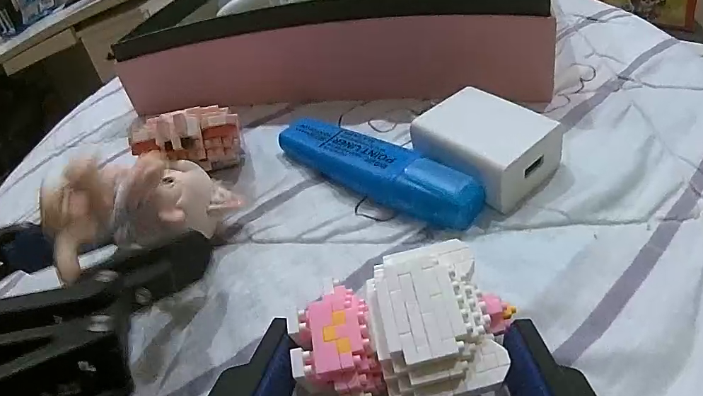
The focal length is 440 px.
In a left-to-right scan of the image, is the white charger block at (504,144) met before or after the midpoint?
after
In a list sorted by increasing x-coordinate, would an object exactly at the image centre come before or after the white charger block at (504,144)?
before
